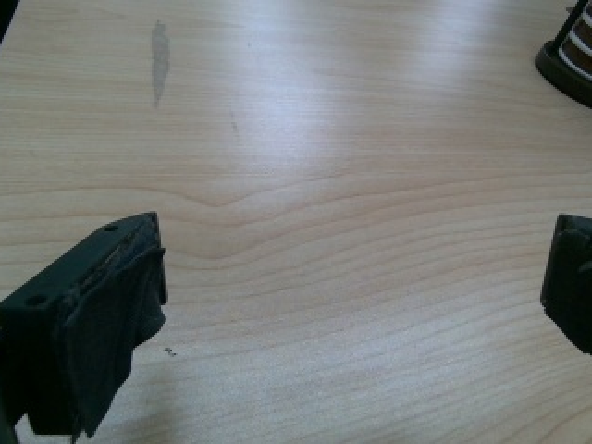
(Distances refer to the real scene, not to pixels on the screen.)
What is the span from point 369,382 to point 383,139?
130mm

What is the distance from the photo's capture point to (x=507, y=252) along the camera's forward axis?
0.561ft

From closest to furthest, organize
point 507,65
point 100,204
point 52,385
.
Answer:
1. point 52,385
2. point 100,204
3. point 507,65

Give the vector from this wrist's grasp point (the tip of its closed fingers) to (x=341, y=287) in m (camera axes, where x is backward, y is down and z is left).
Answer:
(-0.032, 0.016, -0.002)

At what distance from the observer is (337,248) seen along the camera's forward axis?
157mm

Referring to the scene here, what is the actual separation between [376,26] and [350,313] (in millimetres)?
258

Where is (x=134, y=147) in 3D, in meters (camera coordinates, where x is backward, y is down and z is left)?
(-0.176, -0.032, 0.069)

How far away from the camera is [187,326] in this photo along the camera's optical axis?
0.126m

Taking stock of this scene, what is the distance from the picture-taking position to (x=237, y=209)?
0.162 m

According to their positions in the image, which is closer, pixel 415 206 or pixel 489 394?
pixel 489 394

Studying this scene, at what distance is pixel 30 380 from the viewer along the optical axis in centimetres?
6.2

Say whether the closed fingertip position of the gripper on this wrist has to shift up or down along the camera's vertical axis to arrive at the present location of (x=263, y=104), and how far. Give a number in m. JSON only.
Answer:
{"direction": "up", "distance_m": 0.070}

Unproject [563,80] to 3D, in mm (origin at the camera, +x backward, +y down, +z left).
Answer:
(-293, -107, -202)

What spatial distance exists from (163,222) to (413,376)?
0.103m

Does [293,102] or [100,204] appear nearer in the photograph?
[100,204]

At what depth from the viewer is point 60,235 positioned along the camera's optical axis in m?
0.141

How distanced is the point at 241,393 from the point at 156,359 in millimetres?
27

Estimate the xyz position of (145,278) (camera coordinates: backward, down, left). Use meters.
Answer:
(-0.083, 0.011, 0.030)

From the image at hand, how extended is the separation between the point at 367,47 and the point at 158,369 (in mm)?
253

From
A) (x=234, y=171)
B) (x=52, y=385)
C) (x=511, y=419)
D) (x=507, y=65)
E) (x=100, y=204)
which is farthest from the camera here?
(x=507, y=65)

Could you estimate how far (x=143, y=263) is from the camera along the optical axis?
0.267 feet

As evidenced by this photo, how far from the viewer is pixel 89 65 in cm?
21.0

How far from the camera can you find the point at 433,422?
0.387ft

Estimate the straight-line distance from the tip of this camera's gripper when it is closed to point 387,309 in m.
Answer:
0.042

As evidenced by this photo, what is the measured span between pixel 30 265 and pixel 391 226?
13.2cm

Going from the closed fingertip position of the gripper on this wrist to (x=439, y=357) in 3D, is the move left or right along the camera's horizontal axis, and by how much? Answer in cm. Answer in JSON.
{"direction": "right", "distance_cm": 3.4}

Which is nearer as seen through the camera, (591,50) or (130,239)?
(130,239)
